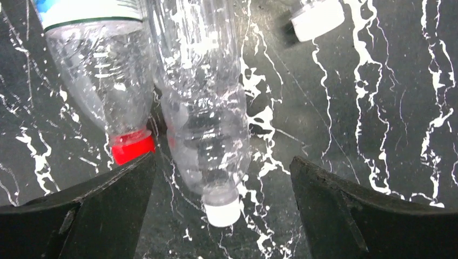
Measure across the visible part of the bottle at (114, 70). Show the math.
Actual size ≈ 6.0 cm
Edge pixels: (66, 85), (149, 60)
Size in pixels = sqrt((149 - 66)^2 + (85 - 60)^2) = 87 px
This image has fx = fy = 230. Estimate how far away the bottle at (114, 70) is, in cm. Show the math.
Distance from the camera = focal length * actual size / size in pixels = 230 * 6.0 / 87 = 15.9 cm
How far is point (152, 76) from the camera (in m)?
0.184
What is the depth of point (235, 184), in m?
0.189
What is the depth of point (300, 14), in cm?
15.3
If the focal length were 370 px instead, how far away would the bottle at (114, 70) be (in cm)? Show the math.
Distance from the camera = focal length * actual size / size in pixels = 370 * 6.0 / 87 = 25.5 cm
